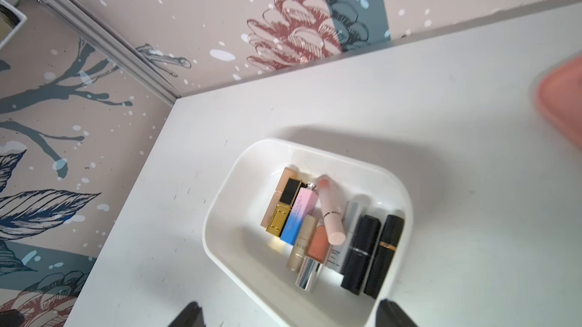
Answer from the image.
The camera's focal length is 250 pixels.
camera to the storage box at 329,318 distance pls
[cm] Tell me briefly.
The z-distance from the camera to the storage box at 329,318 is 27.1 cm.
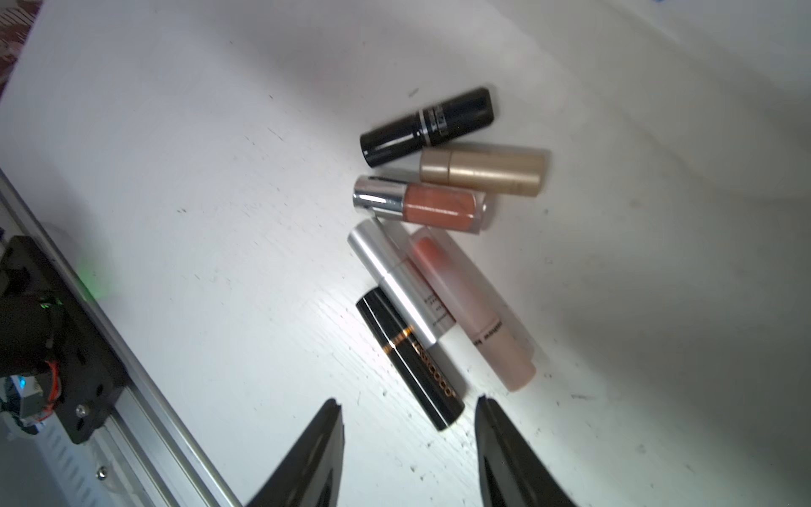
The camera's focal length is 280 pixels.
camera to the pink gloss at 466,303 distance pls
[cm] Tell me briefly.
The z-distance from the camera to the pink gloss at 466,303 is 15.0 cm.
